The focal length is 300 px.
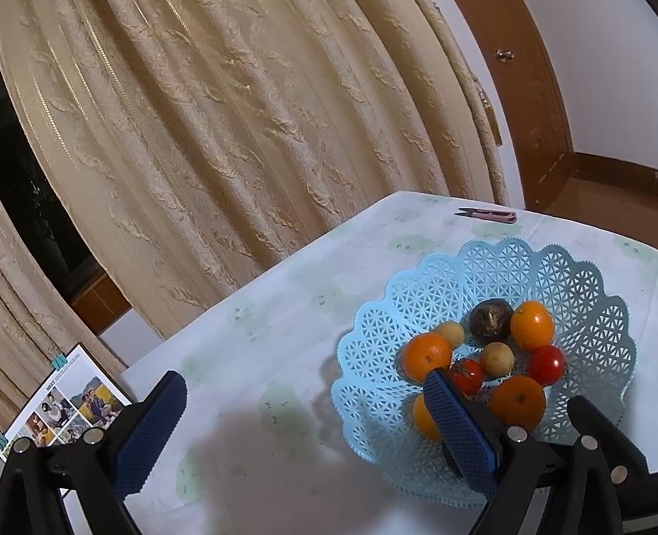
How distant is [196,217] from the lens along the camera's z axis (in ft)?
2.141

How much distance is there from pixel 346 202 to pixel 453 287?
0.613 meters

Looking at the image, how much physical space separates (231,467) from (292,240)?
1.962 feet

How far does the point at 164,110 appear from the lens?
0.536 meters

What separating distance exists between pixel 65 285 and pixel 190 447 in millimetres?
752

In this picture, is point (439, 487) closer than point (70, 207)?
Yes

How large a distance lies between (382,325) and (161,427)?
19.6 cm

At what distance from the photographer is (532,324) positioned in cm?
17.2

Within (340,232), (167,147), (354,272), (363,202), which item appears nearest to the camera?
(354,272)

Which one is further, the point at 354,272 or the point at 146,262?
the point at 146,262

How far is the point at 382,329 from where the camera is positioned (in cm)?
24.4

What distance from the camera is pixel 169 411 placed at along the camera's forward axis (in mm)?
83

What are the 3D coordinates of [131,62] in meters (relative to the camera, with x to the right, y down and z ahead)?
(-0.449, -0.504, 0.461)

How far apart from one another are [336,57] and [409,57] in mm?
250

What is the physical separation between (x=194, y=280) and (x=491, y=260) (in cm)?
61.2

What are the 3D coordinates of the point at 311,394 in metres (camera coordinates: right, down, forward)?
(-0.015, 0.118, 0.260)

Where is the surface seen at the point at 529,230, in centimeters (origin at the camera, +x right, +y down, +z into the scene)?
(25.1, -5.0, 30.6)

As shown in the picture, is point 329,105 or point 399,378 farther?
point 329,105

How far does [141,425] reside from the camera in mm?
65

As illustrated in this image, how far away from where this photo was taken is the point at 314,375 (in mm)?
280

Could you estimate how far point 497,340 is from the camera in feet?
0.654

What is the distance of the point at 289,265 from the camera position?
0.487 m

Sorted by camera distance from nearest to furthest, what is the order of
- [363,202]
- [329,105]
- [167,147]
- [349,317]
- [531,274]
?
[531,274] < [349,317] < [167,147] < [329,105] < [363,202]
